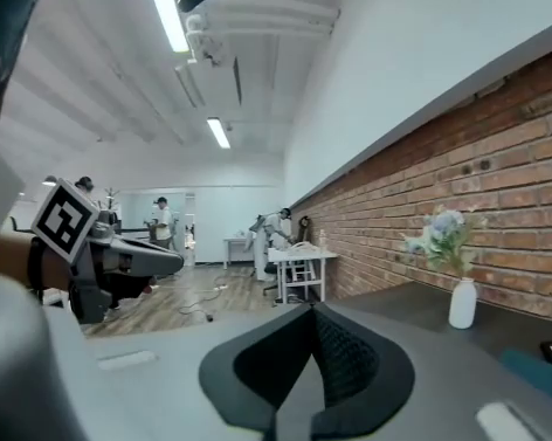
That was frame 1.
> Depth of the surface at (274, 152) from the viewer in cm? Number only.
438
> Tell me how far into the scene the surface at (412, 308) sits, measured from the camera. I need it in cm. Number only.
41
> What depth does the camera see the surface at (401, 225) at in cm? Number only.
71
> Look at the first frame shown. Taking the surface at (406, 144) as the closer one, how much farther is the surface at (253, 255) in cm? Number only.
364
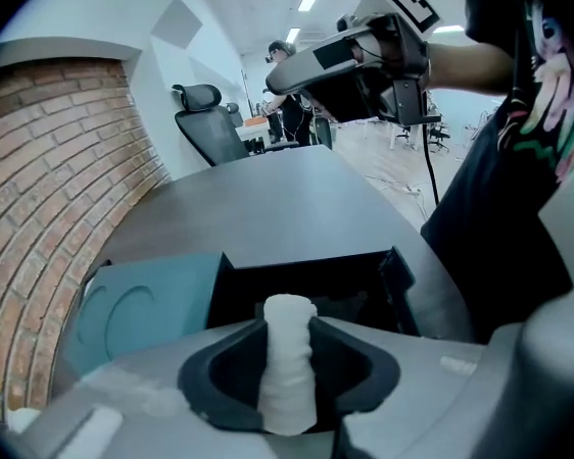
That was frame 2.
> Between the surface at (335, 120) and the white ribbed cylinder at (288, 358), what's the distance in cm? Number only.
25
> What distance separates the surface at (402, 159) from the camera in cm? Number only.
247
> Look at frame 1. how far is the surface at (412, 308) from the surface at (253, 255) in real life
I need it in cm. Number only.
403
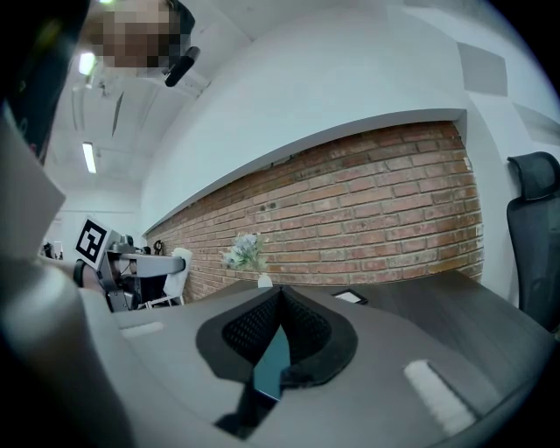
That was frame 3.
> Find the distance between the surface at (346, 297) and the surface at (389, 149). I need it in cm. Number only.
64
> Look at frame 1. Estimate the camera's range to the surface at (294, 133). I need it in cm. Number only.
295
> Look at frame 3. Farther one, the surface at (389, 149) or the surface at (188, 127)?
surface at (188, 127)
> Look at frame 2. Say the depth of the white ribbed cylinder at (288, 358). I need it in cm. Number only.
9
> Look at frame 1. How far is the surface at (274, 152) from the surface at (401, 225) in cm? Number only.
413
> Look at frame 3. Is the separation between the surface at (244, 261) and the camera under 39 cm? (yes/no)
no
